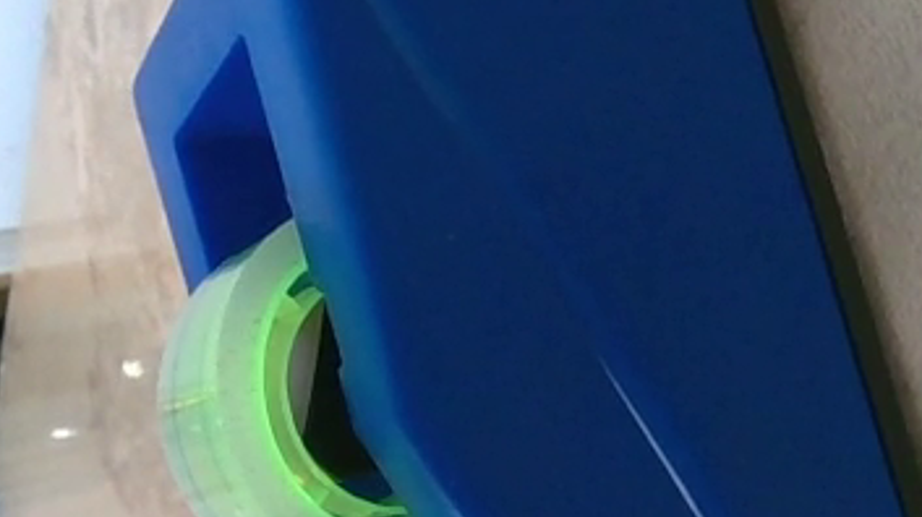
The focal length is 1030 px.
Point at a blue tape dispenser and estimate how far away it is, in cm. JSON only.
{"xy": [549, 236], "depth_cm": 10.7}
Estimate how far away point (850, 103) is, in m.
0.126
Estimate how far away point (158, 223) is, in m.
0.364
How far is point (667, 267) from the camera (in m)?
0.113
